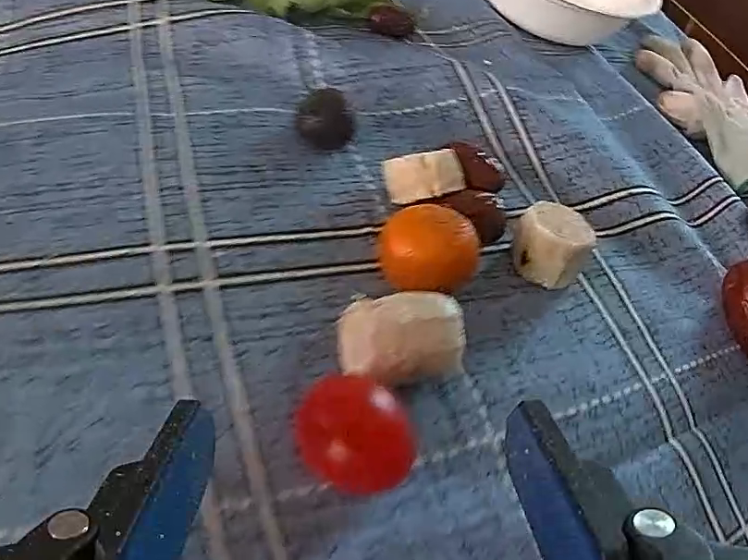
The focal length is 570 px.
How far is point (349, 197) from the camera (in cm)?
21.7
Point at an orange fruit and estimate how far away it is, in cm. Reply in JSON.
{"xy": [427, 245], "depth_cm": 18.0}
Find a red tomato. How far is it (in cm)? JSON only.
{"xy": [355, 437], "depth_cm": 12.8}
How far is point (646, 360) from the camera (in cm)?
19.6
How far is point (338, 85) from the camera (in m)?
0.259
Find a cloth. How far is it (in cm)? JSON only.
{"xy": [47, 208], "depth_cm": 17.9}
